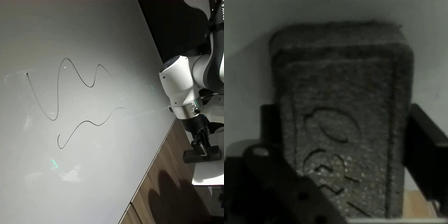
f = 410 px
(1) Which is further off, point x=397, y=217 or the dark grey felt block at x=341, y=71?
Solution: point x=397, y=217
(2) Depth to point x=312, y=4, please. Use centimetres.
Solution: 16.7 centimetres
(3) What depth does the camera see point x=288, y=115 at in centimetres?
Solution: 15.9 centimetres
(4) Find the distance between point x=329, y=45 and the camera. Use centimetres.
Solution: 15.3 centimetres
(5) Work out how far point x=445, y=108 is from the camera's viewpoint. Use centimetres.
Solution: 19.3 centimetres
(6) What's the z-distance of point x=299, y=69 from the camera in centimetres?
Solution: 15.2 centimetres
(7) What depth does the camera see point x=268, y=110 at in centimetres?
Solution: 15.2 centimetres
